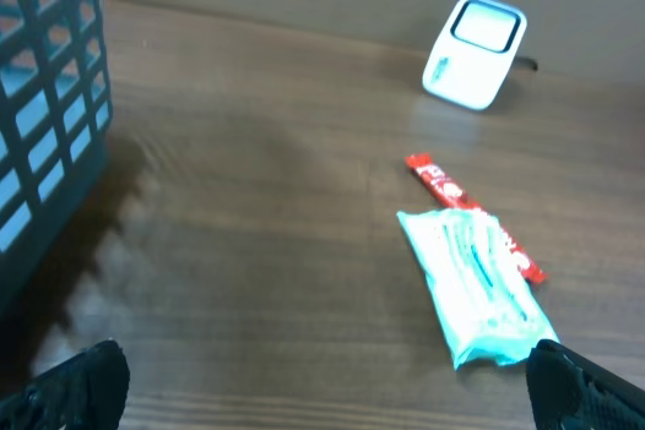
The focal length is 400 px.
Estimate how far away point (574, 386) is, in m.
0.078
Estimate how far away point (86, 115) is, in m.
0.254
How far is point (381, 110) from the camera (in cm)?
44.7
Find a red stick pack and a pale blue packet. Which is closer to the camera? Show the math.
Red stick pack: pixel (444, 188), depth ≈ 35.3 cm
Pale blue packet: pixel (496, 325), depth ≈ 24.5 cm
Compare the depths: 24.5 < 35.3
Answer: pale blue packet
